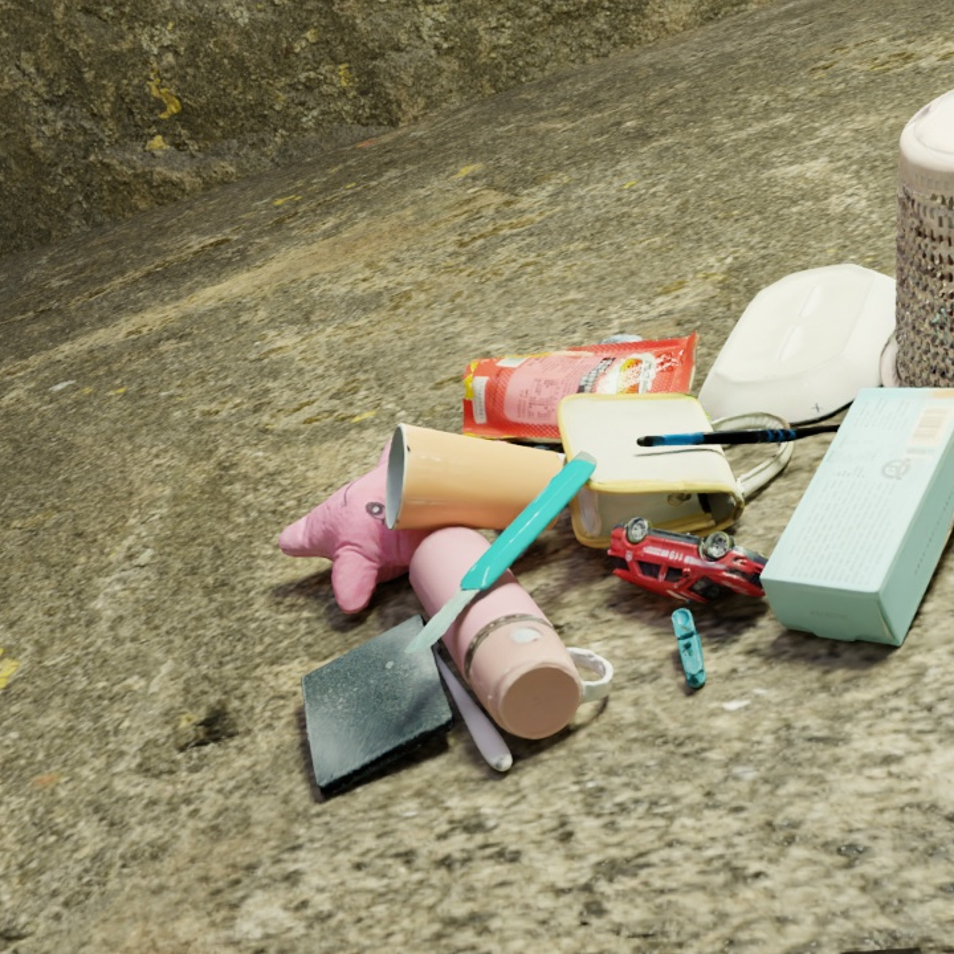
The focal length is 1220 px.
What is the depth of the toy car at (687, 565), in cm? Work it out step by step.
Edge pixels: (607, 552), (761, 578)
Actual size across the view ≈ 10.2 cm
Apparent size = √((761 - 607)² + (578 - 552)²) = 156 px
Distance from the camera = focal length × actual size / apparent size = 1220 × 10.2 / 156 = 79.8 cm
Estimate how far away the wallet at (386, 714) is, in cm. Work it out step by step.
Edge pixels: (307, 738), (437, 667)
Actual size across the view ≈ 9.8 cm
Apparent size = √((437 - 307)² + (738 - 667)²) = 148 px
Distance from the camera = focal length × actual size / apparent size = 1220 × 9.8 / 148 = 80.8 cm
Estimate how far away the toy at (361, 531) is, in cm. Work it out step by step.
Edge pixels: (278, 546), (397, 449)
Actual size across the view ≈ 12.3 cm
Apparent size = √((397 - 278)² + (546 - 449)²) = 154 px
Distance from the camera = focal length × actual size / apparent size = 1220 × 12.3 / 154 = 97.4 cm
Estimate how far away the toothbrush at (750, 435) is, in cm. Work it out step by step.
Edge pixels: (637, 442), (835, 432)
Actual size across the view ≈ 14.4 cm
Apparent size = √((835 - 637)² + (442 - 432)²) = 198 px
Distance from the camera = focal length × actual size / apparent size = 1220 × 14.4 / 198 = 88.7 cm
